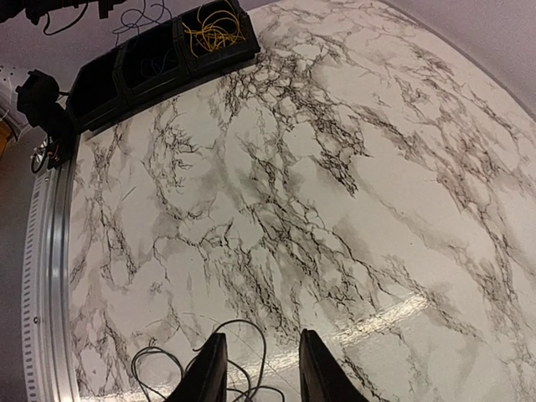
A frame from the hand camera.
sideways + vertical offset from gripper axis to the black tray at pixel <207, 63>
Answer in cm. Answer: Move 8.7cm to the left and 9.7cm up.
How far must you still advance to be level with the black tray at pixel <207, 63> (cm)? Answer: Looks like 42.5cm.
